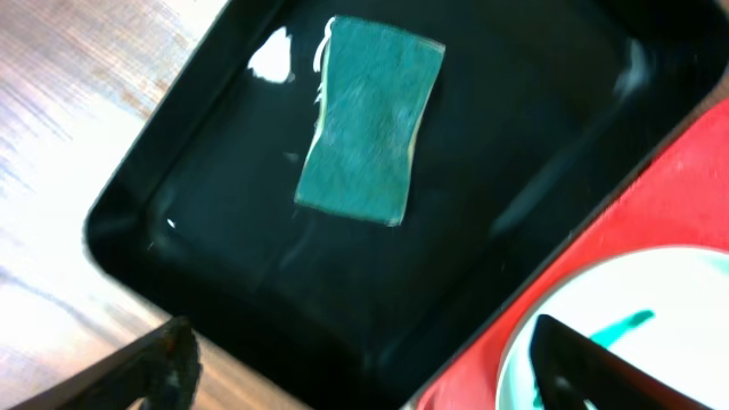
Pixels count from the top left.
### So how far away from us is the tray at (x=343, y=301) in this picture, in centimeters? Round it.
23 centimeters

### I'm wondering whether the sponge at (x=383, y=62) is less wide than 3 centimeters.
no

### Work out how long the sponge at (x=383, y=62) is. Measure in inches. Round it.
4 inches

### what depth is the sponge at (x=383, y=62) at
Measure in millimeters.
168 millimeters

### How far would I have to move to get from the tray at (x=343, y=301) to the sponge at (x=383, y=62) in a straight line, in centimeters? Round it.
14 centimeters

